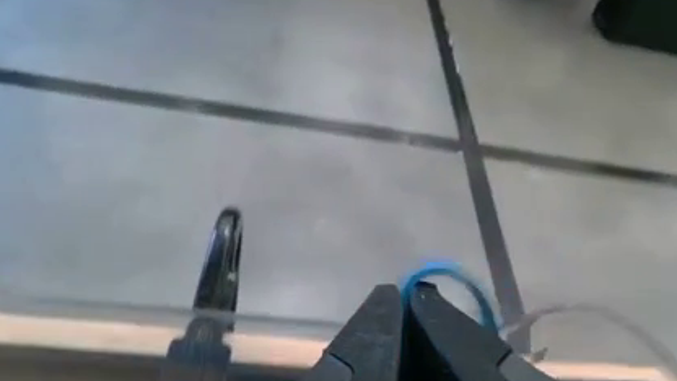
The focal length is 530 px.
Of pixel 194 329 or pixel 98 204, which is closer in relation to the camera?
pixel 194 329

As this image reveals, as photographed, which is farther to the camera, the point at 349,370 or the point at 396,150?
the point at 396,150

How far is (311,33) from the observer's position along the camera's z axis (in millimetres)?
2201

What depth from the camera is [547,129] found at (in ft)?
6.769

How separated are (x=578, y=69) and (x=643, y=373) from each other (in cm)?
251.4

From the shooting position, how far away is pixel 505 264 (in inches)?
59.66

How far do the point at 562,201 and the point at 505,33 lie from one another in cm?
112.3

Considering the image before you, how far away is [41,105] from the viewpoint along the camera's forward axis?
63.45 inches

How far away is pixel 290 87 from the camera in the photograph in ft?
6.269

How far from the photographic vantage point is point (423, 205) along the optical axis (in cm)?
161.3

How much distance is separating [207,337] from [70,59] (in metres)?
1.841

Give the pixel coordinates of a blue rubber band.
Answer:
[440,279]

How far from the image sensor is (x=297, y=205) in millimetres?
1513

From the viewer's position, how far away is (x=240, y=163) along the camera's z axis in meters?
1.595

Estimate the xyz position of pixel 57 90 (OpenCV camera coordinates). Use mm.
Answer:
(-866, -307, 1672)

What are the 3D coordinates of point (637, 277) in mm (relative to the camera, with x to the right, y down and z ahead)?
(929, 271, 1590)

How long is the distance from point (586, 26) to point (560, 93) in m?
0.800
